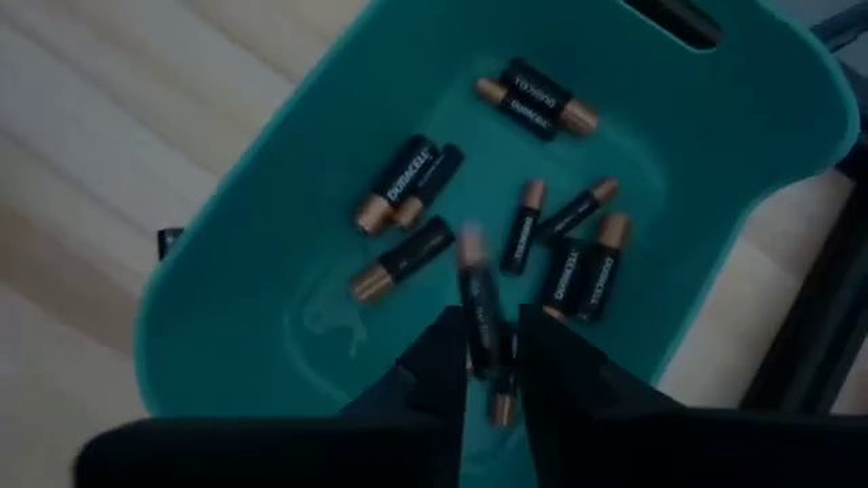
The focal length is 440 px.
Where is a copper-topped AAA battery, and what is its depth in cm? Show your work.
Location: (417, 155)
Edge pixels: (361, 230), (427, 140)
Apparent span = sqrt((427 - 361)**2 + (230 - 140)**2) = 112 px
Real span ~ 4.8 cm
Distance from the camera = focal length * real span / apparent span = 440 * 4.8 / 112 = 18.9 cm
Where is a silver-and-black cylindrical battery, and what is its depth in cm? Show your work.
Location: (492, 92)
Edge pixels: (477, 82), (555, 134)
Apparent span = sqrt((555 - 477)**2 + (134 - 82)**2) = 94 px
Real span ~ 4.3 cm
Distance from the camera = focal length * real span / apparent span = 440 * 4.3 / 94 = 20.1 cm
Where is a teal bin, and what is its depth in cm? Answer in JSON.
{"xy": [727, 117], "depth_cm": 17.0}
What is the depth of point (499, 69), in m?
0.21
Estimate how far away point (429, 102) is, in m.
0.20
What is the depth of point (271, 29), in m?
0.21
